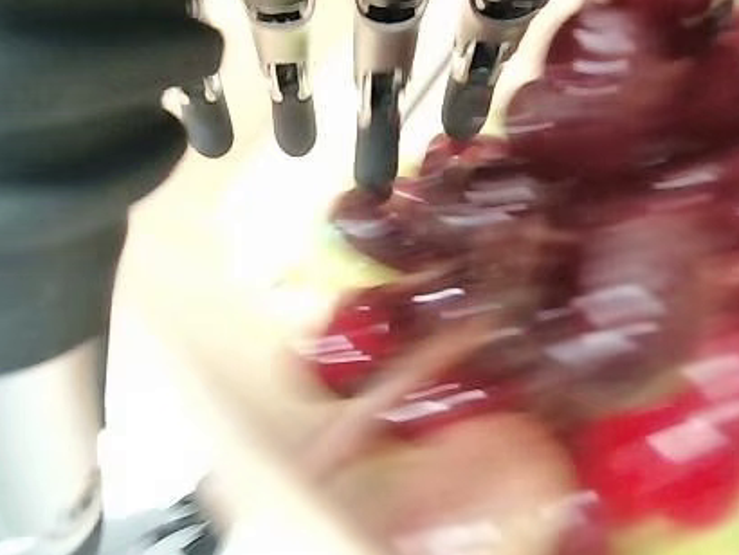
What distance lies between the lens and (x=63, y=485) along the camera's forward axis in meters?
0.07

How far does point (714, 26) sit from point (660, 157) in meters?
0.03

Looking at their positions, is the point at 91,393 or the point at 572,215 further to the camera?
the point at 572,215

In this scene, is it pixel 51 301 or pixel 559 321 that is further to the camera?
pixel 559 321

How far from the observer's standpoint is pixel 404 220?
0.505ft

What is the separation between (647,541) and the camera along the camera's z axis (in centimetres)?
15.0

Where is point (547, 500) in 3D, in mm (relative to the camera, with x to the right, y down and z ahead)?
(41, 52, 141)

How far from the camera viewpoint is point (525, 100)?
142 mm

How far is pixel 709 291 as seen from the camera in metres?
0.13

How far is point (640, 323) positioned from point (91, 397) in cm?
10.4

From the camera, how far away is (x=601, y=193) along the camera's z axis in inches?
5.46

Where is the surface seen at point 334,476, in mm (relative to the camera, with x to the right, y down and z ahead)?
(-10, 55, 158)

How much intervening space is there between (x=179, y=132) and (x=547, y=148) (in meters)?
0.10

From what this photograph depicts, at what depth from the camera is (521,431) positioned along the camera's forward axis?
5.59 inches

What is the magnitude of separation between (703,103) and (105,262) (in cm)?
13.4

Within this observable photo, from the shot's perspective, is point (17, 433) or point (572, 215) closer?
point (17, 433)

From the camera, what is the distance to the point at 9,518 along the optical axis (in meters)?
0.07

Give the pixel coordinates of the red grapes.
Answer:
(619, 285)
